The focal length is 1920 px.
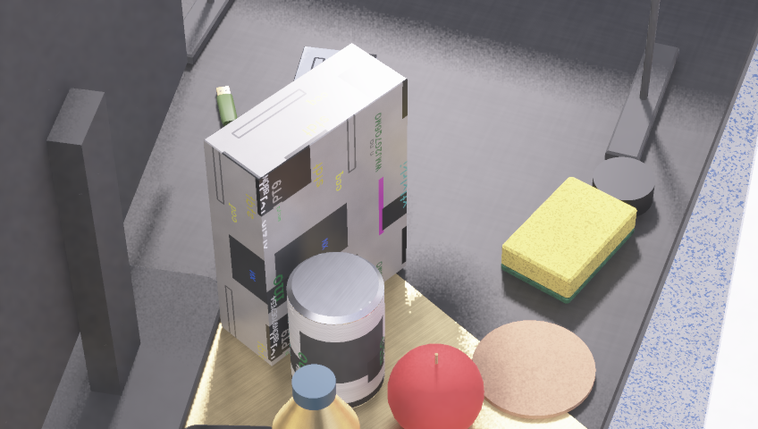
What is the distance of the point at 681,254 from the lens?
84.99 inches

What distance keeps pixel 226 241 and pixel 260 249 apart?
4.5 cm

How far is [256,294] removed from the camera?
148.8 centimetres

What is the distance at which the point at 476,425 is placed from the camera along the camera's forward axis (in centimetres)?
149.5

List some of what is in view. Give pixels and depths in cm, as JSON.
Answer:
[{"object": "USB stick", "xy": [225, 105], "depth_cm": 174.6}, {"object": "box", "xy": [307, 189], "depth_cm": 144.1}]

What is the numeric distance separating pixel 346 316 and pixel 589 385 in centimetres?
21.8

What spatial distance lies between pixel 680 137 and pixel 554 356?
0.292 metres

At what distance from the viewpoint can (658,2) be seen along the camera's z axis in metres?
1.662

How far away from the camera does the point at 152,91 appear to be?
62.11 inches

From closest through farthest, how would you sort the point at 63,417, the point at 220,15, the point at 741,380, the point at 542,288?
1. the point at 63,417
2. the point at 542,288
3. the point at 220,15
4. the point at 741,380

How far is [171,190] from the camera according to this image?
66.18 inches

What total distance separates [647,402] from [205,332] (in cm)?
94.1

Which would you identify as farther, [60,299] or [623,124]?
[623,124]

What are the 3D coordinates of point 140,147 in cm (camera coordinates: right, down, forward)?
(-19.4, -5.5, 156.5)

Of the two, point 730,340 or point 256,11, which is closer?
point 256,11

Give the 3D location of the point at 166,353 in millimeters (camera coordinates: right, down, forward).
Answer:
(-169, 111, 1535)

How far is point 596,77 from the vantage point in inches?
70.18

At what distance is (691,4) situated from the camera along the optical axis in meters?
1.856
